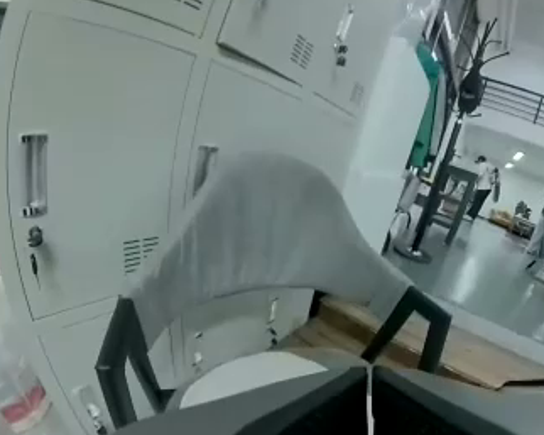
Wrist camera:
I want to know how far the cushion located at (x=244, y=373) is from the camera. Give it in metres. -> 0.411 metres, roughly.
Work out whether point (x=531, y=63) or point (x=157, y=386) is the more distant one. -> Looks like point (x=531, y=63).
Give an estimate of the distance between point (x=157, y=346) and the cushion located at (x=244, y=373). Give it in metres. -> Best guess: 0.275 metres.
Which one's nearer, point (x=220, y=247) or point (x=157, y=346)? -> Going with point (x=220, y=247).
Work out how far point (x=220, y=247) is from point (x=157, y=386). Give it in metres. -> Around 0.264 metres, point to point.
